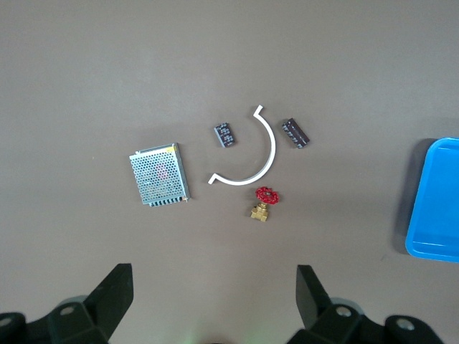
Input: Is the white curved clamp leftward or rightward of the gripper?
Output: Easy: right.
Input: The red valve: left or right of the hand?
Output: Hmm, right.
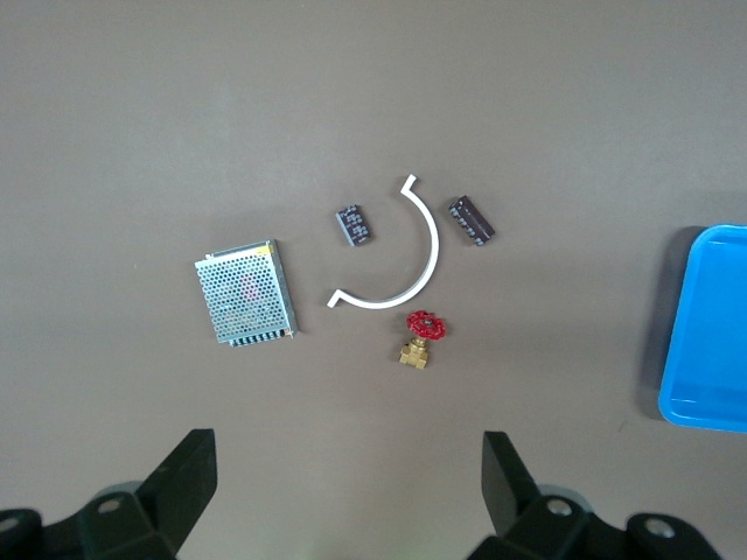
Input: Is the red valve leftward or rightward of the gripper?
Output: Easy: right.
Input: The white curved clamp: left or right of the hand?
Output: Hmm, right.
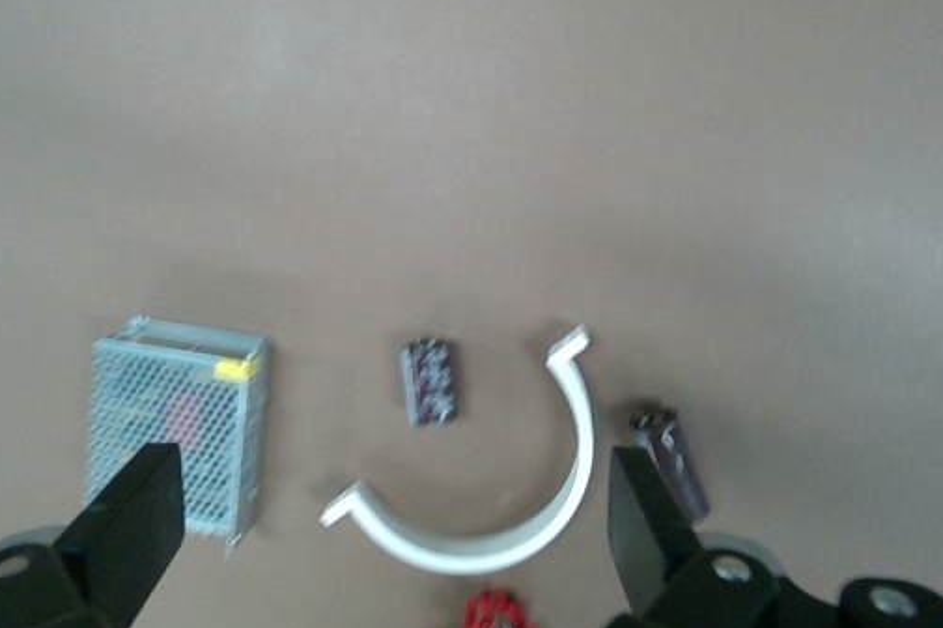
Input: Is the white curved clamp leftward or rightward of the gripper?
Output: Easy: right.
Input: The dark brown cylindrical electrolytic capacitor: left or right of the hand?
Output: Hmm, right.
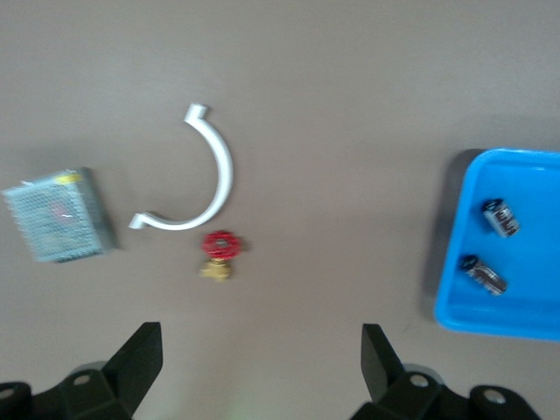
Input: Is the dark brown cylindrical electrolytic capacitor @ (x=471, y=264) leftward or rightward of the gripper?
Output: Easy: right.
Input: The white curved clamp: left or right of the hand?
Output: Hmm, left.
